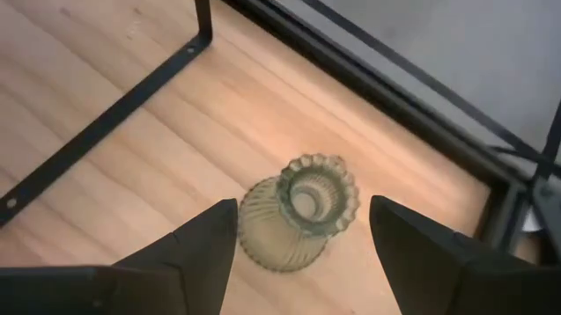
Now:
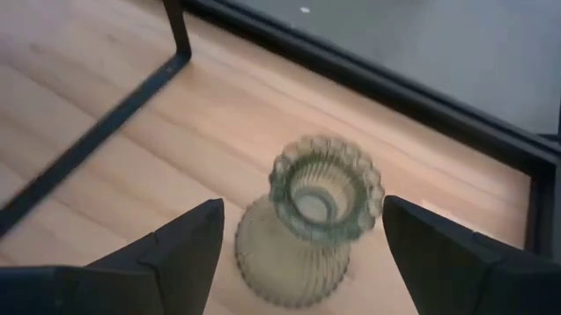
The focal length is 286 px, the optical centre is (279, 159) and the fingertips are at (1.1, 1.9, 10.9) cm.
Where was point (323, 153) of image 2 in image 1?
[319, 168]
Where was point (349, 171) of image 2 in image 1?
[336, 183]
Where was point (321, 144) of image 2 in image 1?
[318, 162]
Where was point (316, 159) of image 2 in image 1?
[313, 171]
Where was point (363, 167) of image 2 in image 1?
[346, 183]
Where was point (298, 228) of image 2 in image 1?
[292, 222]
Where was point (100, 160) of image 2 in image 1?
[127, 131]
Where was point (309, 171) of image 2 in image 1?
[307, 177]
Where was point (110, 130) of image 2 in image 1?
[136, 104]
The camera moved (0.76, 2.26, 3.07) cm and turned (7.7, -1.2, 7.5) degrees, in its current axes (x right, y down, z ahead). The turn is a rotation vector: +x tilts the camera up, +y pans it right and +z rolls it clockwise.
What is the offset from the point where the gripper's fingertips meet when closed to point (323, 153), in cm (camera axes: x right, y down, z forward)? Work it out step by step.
Same point in image 1: (319, 168)
Lens distortion: small
Corrected for the turn = (319, 168) rotated by (-7.7, 1.2, -7.5) degrees = (329, 201)
Disparity in y = 201 - 153 = 48 px
Pixels from centre = 201 - 159 = 42 px
Depth = (focal length * move down - pixels from centre * move ahead) / disparity = (286 * 2.26 - 42 * 3.07) / 48 = (646.36 - 128.94) / 48 = 517.42 / 48 = 10.8 cm
Right of the camera = (x - centre x) * depth / focal length = (323 - 279) * 10.8 / 286 = 1.7 cm
Down from the camera = (y - centre y) * depth / focal length = (153 - 159) * 10.8 / 286 = -0.2 cm
From the fingertips = (right, down, depth) - fingertips = (1.7, -0.2, 10.8) - (1.1, 1.9, 10.9) = (0.6, -2.1, -0.1) cm
If I closed now, would that point be between the fingertips? no
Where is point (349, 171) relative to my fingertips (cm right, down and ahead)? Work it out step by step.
Same point in image 1: (336, 183)
Lens distortion: small
Corrected for the turn = (336, 183) rotated by (-7.7, 1.2, -7.5) degrees = (349, 214)
Disparity in y = 214 - 171 = 43 px
Pixels from centre = 214 - 159 = 55 px
Depth = (focal length * move down - pixels from centre * move ahead) / disparity = (286 * 2.26 - 55 * 3.07) / 43 = (646.36 - 168.85) / 43 = 477.51 / 43 = 11.1 cm
Right of the camera = (x - centre x) * depth / focal length = (349 - 279) * 11.1 / 286 = 2.7 cm
Down from the camera = (y - centre y) * depth / focal length = (171 - 159) * 11.1 / 286 = 0.5 cm
From the fingertips = (right, down, depth) - fingertips = (2.7, 0.5, 11.1) - (1.1, 1.9, 10.9) = (1.6, -1.4, 0.2) cm
If I closed now, would that point be between the fingertips? maybe
